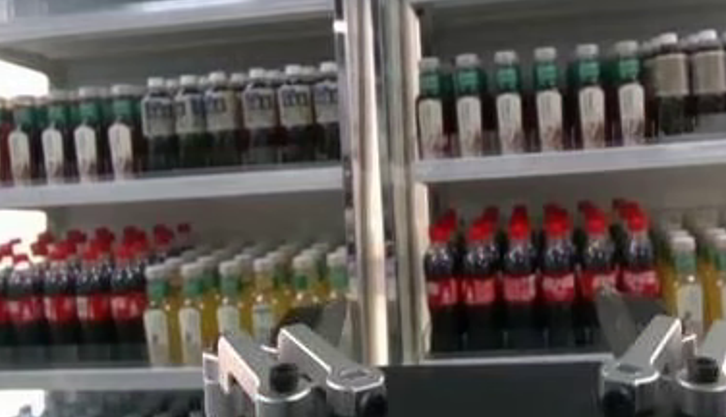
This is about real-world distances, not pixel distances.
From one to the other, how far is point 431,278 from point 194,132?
1.848 ft

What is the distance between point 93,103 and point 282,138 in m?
0.402

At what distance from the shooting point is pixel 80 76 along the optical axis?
5.798 feet

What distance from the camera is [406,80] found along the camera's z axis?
119.9 centimetres

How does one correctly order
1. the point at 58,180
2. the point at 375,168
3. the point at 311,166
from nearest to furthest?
the point at 375,168 < the point at 311,166 < the point at 58,180

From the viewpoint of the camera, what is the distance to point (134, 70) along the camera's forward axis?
1.702 m

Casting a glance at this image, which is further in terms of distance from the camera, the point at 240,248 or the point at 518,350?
the point at 240,248

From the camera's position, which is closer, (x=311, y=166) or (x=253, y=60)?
(x=311, y=166)

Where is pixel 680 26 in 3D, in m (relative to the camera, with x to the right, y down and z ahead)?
(0.720, -0.414, 1.347)

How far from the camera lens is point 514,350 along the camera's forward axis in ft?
3.794

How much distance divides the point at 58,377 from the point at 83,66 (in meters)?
0.807

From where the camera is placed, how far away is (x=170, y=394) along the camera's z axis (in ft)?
5.172

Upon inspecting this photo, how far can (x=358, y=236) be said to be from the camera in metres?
1.083

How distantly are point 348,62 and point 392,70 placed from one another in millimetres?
123

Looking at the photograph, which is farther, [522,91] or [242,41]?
[242,41]

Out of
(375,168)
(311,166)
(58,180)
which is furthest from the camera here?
(58,180)

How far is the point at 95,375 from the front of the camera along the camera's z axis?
133.2 cm

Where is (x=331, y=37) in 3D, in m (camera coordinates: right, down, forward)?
(-0.070, -0.397, 1.493)

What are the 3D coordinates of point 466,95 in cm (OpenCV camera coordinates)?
(19.6, -21.4, 118.9)

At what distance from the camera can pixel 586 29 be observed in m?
1.376

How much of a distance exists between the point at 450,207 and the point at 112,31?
81.4cm

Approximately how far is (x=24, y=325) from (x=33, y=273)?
10.3 centimetres

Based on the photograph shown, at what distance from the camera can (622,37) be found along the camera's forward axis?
4.505ft
